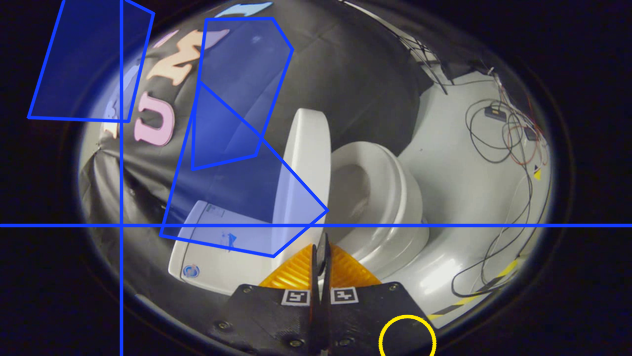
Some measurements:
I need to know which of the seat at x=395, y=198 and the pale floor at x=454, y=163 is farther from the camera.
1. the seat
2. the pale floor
2.
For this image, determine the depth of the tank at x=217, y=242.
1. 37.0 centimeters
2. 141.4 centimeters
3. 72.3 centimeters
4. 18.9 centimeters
1.
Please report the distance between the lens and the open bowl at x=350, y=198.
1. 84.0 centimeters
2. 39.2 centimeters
2.
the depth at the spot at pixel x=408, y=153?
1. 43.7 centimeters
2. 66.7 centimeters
2.
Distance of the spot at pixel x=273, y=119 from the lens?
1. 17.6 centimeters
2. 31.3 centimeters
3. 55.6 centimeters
3.
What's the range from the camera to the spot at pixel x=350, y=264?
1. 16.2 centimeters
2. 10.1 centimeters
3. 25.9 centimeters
2.
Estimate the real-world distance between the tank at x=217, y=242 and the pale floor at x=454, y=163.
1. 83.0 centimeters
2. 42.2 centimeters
1.
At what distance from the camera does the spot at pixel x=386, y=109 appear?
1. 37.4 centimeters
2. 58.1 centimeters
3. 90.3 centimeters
2.
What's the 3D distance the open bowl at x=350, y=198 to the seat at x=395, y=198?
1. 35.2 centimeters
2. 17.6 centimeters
2.
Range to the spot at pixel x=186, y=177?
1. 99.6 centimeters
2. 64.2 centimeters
2.
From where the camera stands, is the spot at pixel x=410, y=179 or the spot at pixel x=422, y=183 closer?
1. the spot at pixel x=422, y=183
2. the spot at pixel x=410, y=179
2.
